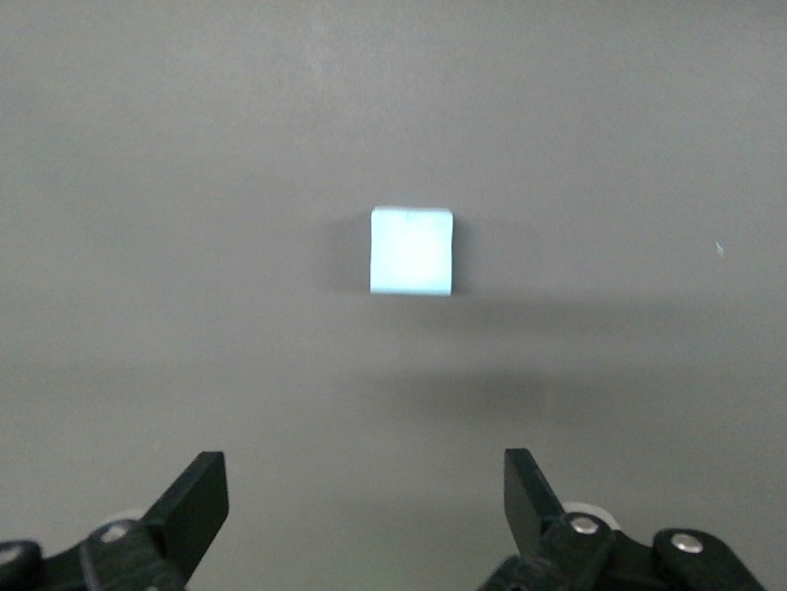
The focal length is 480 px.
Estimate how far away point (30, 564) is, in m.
0.098
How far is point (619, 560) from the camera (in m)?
0.100
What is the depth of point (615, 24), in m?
0.358
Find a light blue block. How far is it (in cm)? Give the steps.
Pixel: (411, 239)
Edges: (410, 293), (412, 209)
Size in the image = √((412 − 410)² + (293 − 209)²) = 84 px
Real size ≈ 6.4 cm
Depth = focal length × real size ÷ size in the image = 480 × 6.4 ÷ 84 = 36.6 cm
